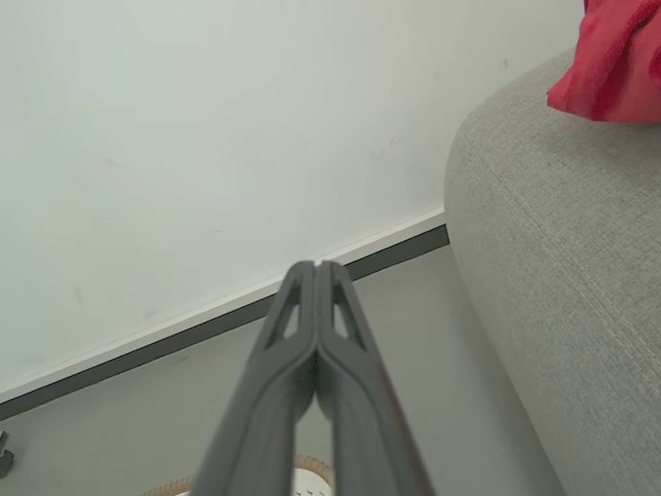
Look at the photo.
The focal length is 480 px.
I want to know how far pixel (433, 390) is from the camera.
Roughly 61.2 cm from the viewpoint.

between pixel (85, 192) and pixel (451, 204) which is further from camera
Probably pixel (85, 192).

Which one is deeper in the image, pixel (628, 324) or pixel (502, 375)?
Pixel (502, 375) is deeper.

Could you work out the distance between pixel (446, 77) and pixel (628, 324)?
I get 49.7 cm.

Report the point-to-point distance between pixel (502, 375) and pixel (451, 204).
Somewhere around 26.3 cm.

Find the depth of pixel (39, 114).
Approximately 62.9 cm.

